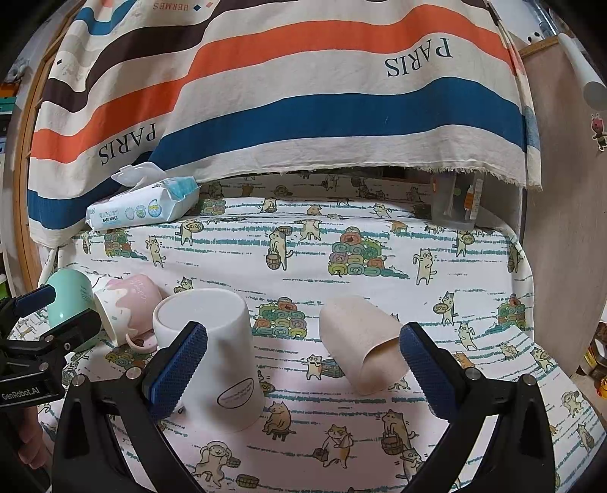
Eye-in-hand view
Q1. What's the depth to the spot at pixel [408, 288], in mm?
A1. The depth is 294 mm.

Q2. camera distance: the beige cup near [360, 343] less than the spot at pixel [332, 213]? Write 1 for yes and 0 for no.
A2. 1

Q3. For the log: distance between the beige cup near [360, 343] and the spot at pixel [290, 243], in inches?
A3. Just about 5.9 in.

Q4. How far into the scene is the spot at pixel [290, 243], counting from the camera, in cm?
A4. 29.0 cm or so.

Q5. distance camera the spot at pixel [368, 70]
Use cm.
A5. I'd estimate 24.7 cm.

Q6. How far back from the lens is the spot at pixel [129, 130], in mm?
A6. Roughly 277 mm.

